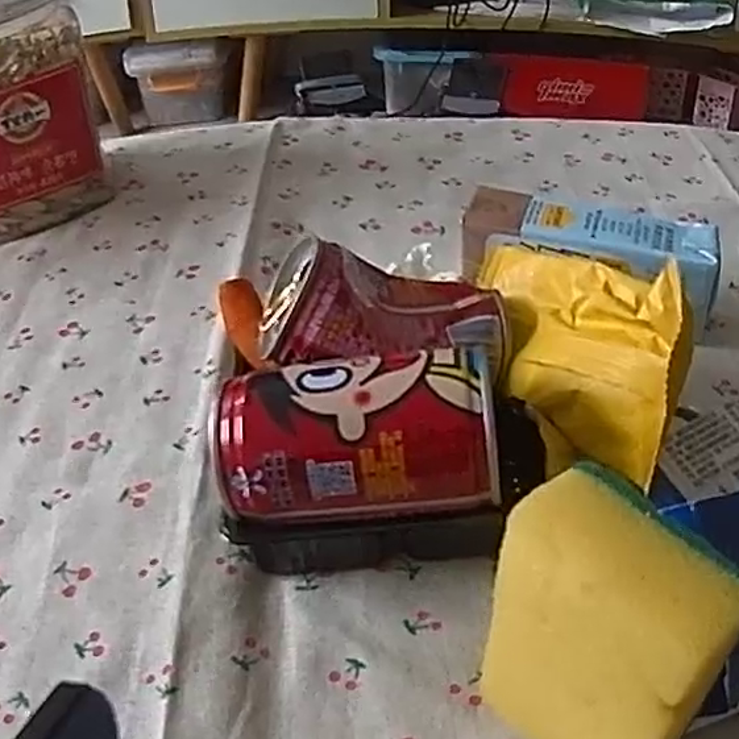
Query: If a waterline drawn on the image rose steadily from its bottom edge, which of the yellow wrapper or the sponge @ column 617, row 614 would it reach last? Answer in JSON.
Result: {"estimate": "the yellow wrapper"}
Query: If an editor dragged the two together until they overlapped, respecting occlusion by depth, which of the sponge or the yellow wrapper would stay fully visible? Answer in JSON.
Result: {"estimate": "the sponge"}
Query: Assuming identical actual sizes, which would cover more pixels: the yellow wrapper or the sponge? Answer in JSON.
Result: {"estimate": "the sponge"}
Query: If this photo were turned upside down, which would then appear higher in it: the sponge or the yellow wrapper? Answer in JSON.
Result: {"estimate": "the sponge"}
